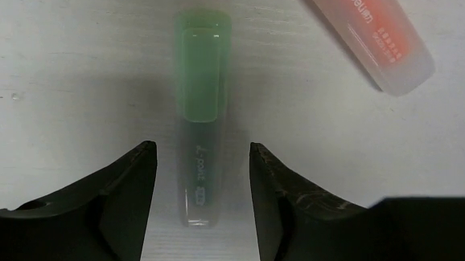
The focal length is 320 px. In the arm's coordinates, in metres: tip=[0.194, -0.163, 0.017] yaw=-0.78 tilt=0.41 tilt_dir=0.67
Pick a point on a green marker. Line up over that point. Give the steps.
Green marker: at (203, 30)
Going straight down, the gripper lands at: (201, 150)
Gap right in the image ≈ 0.002 m
Gap up in the image ≈ 0.057 m
Image right, in the arm's axes = (cos(yaw), sin(yaw)) = (cos(-0.78), sin(-0.78)) = (0.711, -0.703)
Image up, in the arm's axes = (-sin(yaw), cos(yaw)) = (0.703, 0.711)
Move = gap right × image right + gap up × image up = 0.002 × (0.711, -0.703) + 0.057 × (0.703, 0.711) = (0.041, 0.039) m
Goal = tip + move = (0.194, -0.163) + (0.041, 0.039) = (0.235, -0.124) m
Distance to move = √(0.041² + 0.039²) = 0.057 m
Already lined up (within 0.02 m)? 0.057 ≥ 0.02, so no
